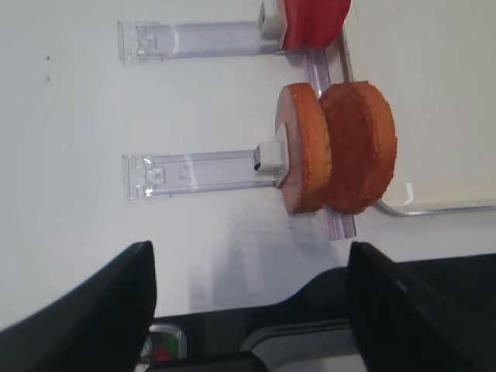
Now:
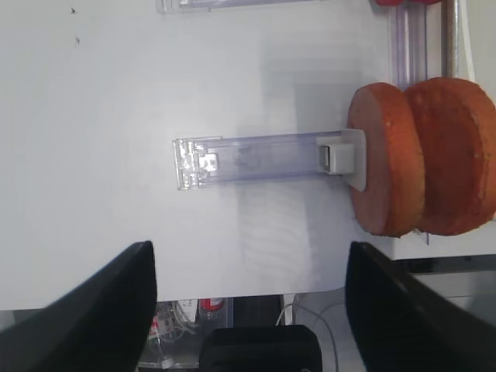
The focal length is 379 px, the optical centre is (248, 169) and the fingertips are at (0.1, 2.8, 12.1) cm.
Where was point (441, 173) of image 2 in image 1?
[345, 150]
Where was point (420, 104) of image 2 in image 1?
[327, 107]
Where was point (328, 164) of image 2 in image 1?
[259, 161]
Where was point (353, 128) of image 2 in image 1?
[278, 130]
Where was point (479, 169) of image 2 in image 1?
[371, 128]
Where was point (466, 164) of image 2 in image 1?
[362, 129]
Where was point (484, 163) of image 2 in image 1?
[373, 122]
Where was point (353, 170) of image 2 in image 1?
[280, 163]
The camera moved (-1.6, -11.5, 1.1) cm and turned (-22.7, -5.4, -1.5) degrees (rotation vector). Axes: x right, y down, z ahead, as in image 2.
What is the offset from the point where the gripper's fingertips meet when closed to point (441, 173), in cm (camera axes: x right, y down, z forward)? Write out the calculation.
Match in image 1: (345, 150)
Lens distortion: small
Without the rotation = (345, 150) rotated by (22.7, 5.4, 1.5) degrees = (400, -12)
Disparity in y = -12 - 173 = -185 px
Pixels from centre = -12 - 169 = -181 px
Depth = (focal length × move down - pixels from centre × move ahead) / disparity = (379 × (-11.5) - (-181) × 1.1) / (-185) = (-4358.5 - (-199.1)) / (-185) = -4159.4 / (-185) = 22.5 cm
Right of the camera ≈ 11.3 cm
Down from the camera ≈ 0.2 cm
Offset = (right, down, depth) - fingertips = (11.3, 0.2, 22.5) - (0.1, 2.8, 12.1) = (11.2, -2.6, 10.4) cm
Between the fingers? no
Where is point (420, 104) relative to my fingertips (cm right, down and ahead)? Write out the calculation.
Match in image 1: (327, 107)
Lens distortion: small
Without the rotation = (327, 107) rotated by (22.7, 5.4, 1.5) degrees = (386, -69)
Disparity in y = -69 - 104 = -173 px
Pixels from centre = -69 - 169 = -238 px
Depth = (focal length × move down - pixels from centre × move ahead) / disparity = (379 × (-11.5) - (-238) × 1.1) / (-173) = (-4358.5 - (-261.8)) / (-173) = -4096.7 / (-173) = 23.7 cm
Right of the camera ≈ 10.6 cm
Down from the camera ≈ -4.0 cm
Offset = (right, down, depth) - fingertips = (10.6, -4.0, 23.7) - (0.1, 2.8, 12.1) = (10.5, -6.8, 11.6) cm
Between the fingers? no
